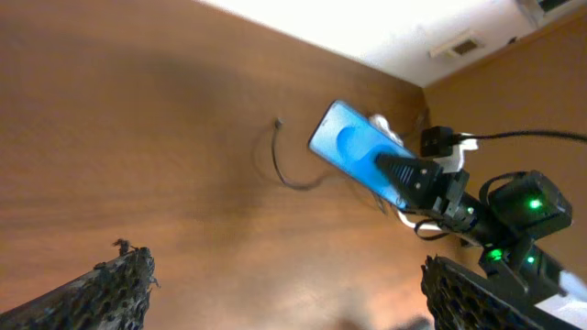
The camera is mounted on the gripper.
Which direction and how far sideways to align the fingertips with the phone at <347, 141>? Approximately 67 millimetres to the right.
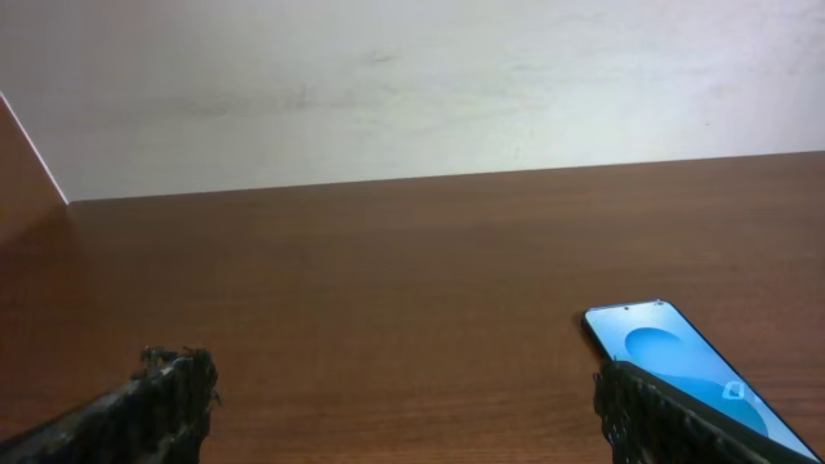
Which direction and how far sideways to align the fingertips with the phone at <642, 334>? Approximately 174 millimetres to the right.
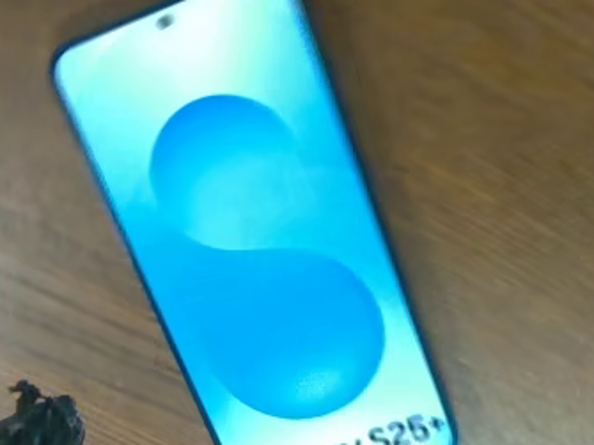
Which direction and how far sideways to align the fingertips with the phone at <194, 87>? Approximately 45 millimetres to the left.
